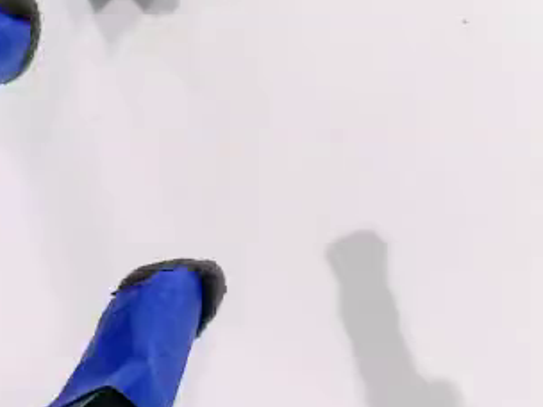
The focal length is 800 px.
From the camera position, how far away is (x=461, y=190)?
0.209 meters

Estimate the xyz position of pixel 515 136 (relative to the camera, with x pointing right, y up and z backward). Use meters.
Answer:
(0.061, 0.017, -0.202)

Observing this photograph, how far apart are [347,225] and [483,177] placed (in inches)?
1.60

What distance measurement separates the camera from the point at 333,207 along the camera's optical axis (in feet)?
0.759

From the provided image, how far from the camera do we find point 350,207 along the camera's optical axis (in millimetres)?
228

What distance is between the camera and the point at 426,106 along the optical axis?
0.218 metres

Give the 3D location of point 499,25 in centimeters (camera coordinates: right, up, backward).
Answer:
(5.9, 4.6, -20.9)

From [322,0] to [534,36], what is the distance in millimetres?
68

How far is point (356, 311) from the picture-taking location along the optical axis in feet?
0.721

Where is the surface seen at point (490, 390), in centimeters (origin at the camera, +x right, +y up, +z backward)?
(5.2, -4.5, -19.7)

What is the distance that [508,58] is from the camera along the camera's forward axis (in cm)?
20.6

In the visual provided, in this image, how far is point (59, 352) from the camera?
0.935ft

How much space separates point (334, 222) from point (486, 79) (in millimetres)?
57

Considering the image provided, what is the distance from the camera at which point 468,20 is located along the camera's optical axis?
21.4 cm

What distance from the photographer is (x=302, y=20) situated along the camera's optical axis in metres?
0.247
